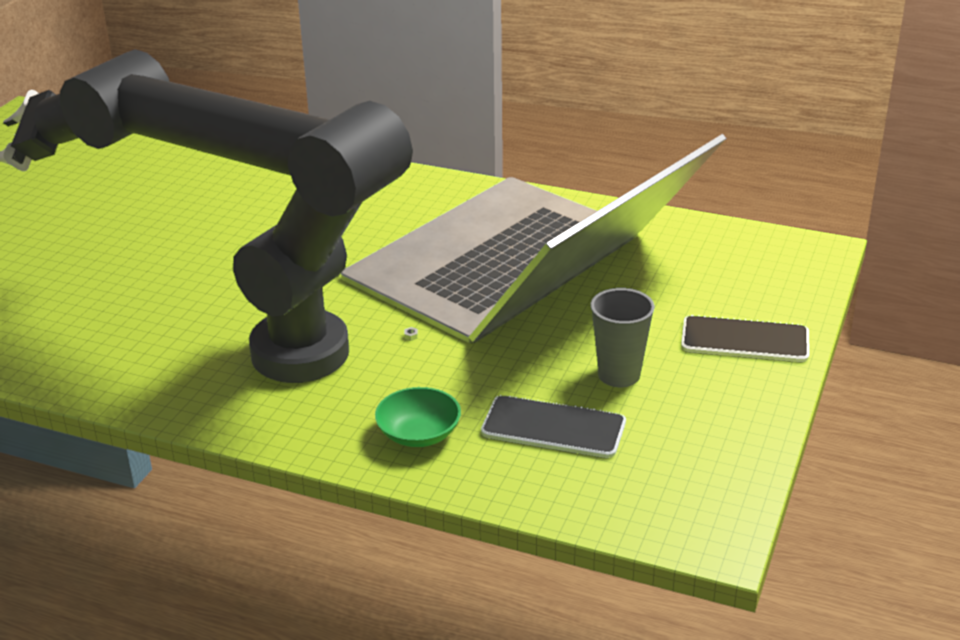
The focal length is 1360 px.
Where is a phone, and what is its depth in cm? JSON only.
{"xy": [745, 338], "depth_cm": 165.9}
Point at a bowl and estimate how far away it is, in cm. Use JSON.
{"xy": [418, 416], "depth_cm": 154.9}
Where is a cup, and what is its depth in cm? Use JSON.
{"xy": [621, 334], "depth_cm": 154.2}
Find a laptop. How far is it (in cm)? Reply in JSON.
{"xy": [501, 242], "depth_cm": 185.1}
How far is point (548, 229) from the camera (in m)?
1.876
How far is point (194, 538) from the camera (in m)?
2.496
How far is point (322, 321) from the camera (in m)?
1.617
